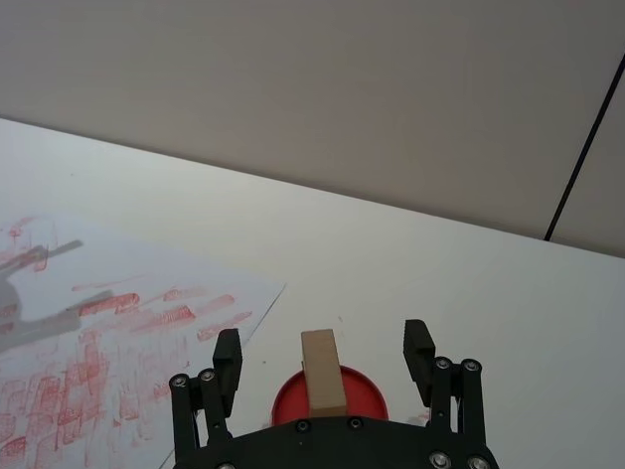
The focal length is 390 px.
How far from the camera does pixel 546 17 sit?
0.275 meters

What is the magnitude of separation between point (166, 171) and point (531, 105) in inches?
15.05

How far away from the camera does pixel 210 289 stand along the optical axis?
311mm

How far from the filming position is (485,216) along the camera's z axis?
1.236ft

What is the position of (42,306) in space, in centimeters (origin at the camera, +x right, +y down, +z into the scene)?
(-20.3, 5.4, 29.0)

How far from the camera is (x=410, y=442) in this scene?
103 mm

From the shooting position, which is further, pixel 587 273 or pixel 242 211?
pixel 242 211

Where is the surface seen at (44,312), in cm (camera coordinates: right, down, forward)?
(-19.7, 5.7, 28.4)

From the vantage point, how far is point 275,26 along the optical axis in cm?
35.8

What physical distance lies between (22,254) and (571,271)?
1.545 feet

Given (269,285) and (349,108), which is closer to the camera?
(269,285)

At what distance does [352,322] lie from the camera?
28.9 cm

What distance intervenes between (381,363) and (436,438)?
6.36 inches

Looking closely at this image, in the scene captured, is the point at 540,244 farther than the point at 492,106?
Yes

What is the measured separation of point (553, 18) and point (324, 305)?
263 millimetres

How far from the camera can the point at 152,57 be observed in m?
0.433

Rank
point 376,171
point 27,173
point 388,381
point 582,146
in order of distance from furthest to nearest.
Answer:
point 27,173, point 376,171, point 582,146, point 388,381

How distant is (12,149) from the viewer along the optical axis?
50.5cm

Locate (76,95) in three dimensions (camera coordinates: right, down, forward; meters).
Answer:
(-0.315, -0.185, 0.516)

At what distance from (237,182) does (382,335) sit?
0.826ft

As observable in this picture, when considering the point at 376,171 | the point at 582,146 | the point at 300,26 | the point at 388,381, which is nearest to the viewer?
the point at 388,381

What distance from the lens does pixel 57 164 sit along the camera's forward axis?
475 mm

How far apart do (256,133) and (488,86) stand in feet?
0.774
